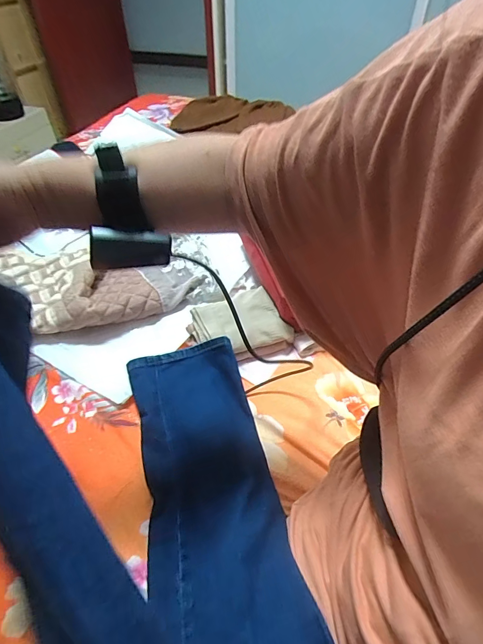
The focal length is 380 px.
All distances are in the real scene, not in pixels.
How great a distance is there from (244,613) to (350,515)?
0.136m

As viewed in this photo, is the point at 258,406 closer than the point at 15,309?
No

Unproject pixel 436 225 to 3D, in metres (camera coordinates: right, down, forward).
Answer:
(0.103, -0.051, 0.200)

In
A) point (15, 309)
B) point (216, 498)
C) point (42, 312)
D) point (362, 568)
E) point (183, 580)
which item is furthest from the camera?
point (42, 312)

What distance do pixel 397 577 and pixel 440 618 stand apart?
48 mm

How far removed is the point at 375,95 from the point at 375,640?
366 mm

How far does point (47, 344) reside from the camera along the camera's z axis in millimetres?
669

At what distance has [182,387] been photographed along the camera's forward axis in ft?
1.925

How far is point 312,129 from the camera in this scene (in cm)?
25.5

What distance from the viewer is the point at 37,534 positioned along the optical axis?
0.215 meters

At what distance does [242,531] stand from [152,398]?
231 millimetres

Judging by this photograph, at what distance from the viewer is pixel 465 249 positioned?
189 mm

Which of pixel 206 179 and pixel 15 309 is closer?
pixel 206 179

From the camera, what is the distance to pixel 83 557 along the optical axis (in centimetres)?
21.8

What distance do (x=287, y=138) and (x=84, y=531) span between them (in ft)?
0.958

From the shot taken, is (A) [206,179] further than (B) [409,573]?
Yes

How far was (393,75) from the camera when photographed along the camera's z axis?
0.675ft

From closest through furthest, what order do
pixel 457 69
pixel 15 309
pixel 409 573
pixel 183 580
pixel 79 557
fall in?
pixel 457 69 → pixel 79 557 → pixel 409 573 → pixel 15 309 → pixel 183 580

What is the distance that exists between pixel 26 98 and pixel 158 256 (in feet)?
8.517

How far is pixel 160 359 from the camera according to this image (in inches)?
24.34

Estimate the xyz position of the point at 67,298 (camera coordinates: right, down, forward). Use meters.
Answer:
(-0.303, -0.042, 0.661)

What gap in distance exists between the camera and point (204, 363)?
24.49 inches

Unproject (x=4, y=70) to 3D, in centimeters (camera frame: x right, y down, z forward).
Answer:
(-136.5, -144.9, 218.4)
